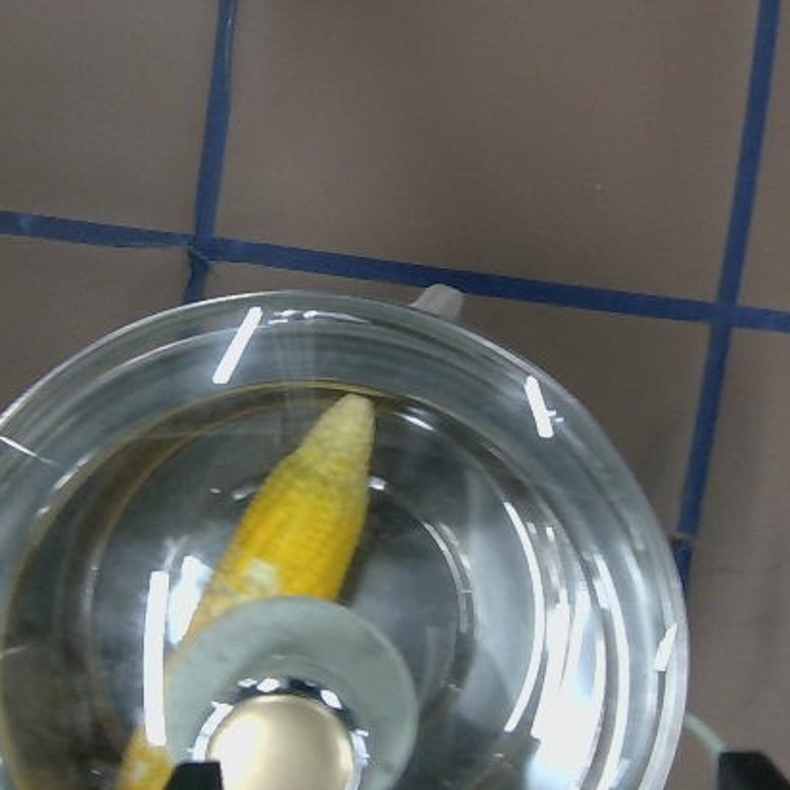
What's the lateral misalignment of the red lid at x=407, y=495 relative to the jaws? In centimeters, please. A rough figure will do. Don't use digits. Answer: Not in the image
Locate the lid with one point. Answer: x=549, y=574
Locate the knob with one point. Answer: x=277, y=762
